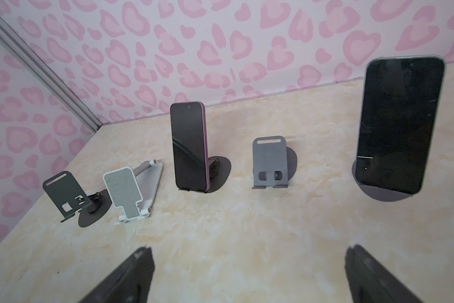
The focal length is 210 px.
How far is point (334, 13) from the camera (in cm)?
43.1
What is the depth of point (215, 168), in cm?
43.1
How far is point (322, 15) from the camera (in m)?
0.44
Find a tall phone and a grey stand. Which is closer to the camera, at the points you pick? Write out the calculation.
Tall phone: pixel (404, 81), depth ≈ 22.9 cm
Grey stand: pixel (275, 157), depth ≈ 35.7 cm
Depths: 22.9 < 35.7
Answer: tall phone
